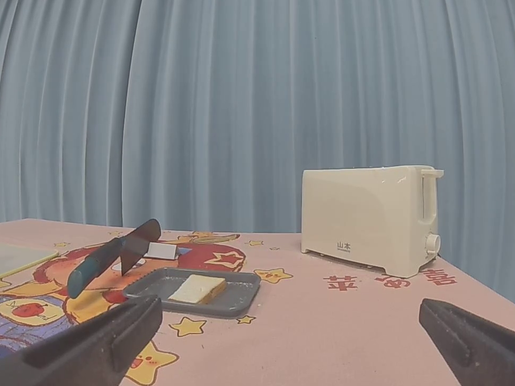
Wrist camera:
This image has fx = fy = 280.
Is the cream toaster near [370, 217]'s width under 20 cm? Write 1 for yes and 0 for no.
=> 1
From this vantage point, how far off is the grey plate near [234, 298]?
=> Around 30.6 cm
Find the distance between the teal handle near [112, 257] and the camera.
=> Around 31.2 cm
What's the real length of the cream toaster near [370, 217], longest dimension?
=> Around 23.5 cm
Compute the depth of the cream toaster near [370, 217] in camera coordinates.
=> Around 40.5 cm
